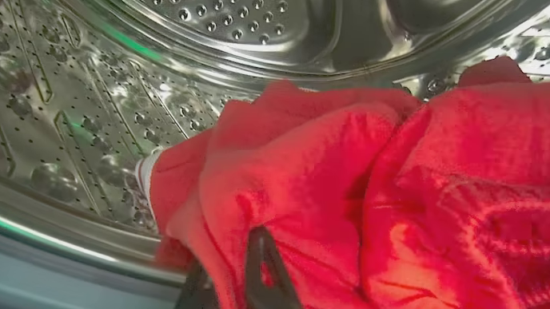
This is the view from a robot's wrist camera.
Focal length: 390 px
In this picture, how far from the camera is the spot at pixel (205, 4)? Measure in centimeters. 35.8
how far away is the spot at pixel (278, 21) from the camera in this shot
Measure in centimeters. 36.8
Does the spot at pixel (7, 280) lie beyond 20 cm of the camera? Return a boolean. false
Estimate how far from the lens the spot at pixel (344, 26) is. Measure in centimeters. 36.8
